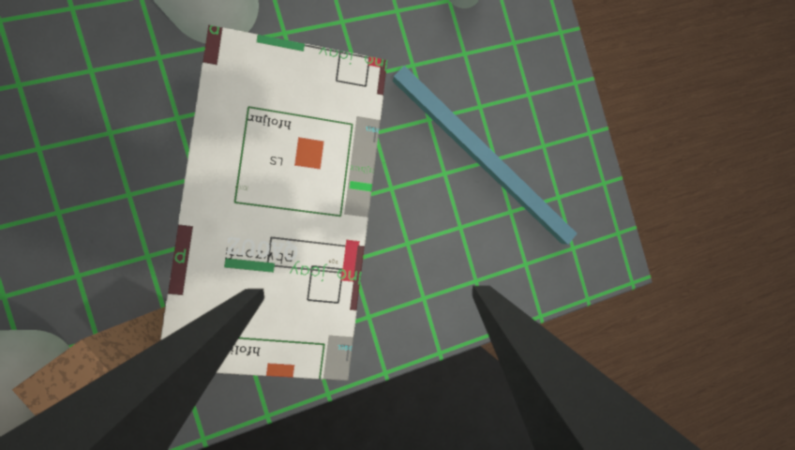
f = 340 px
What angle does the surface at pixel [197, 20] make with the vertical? 2°
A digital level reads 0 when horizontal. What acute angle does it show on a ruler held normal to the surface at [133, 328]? 0°
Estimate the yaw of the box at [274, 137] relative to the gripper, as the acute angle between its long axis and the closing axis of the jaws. 82°
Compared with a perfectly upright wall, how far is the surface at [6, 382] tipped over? 4°
